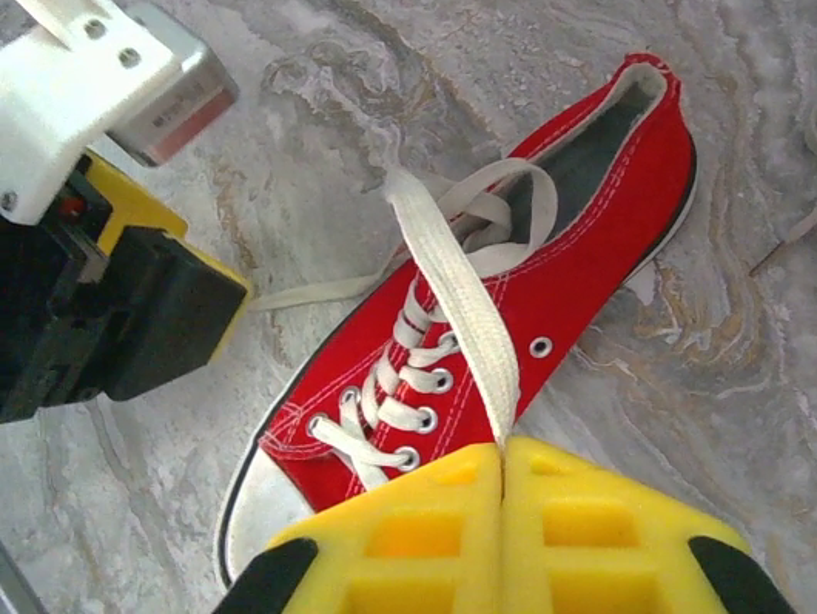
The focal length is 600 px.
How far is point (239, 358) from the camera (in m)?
0.290
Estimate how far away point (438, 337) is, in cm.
20.7
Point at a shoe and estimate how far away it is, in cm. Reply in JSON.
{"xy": [552, 224], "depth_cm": 19.9}
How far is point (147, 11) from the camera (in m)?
0.187
